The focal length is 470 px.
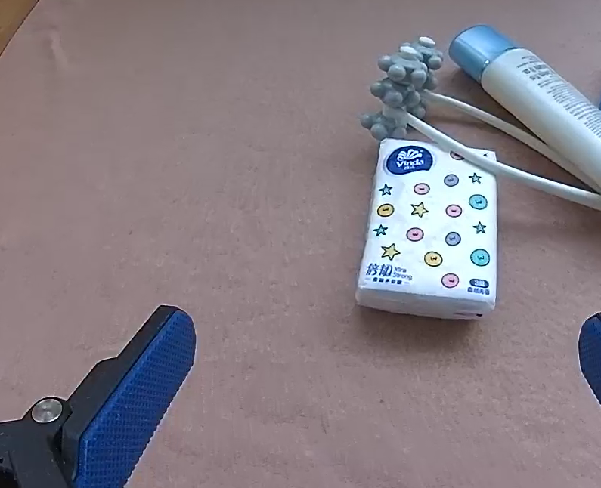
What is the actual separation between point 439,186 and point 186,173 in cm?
13.3

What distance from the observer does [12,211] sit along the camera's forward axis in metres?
0.254

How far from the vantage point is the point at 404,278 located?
6.84 inches

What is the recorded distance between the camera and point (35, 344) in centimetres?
21.6

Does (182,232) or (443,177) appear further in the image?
(182,232)

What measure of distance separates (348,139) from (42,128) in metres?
0.210

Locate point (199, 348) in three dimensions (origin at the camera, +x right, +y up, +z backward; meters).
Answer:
(-0.047, -0.048, -0.205)

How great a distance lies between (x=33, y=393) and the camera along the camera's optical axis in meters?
0.206

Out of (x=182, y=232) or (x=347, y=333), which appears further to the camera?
(x=182, y=232)

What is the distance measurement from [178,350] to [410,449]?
112 millimetres

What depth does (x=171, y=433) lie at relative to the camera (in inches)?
7.51

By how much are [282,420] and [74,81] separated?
0.262 metres

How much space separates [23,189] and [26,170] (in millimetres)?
14

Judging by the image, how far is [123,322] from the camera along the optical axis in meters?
0.215

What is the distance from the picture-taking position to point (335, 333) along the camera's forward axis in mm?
198

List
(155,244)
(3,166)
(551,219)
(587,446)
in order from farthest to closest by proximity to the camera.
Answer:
(3,166) > (155,244) > (551,219) > (587,446)

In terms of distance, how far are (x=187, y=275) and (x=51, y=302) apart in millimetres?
83

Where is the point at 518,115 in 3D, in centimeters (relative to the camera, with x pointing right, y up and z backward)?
(10.6, 6.2, -20.4)

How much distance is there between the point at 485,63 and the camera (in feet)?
0.697

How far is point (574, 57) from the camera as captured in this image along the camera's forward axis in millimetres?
239

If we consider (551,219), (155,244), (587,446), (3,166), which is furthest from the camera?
(3,166)

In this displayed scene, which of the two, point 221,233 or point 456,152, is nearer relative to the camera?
point 456,152

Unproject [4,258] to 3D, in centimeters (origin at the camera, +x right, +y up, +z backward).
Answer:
(-18.0, -1.6, -24.1)
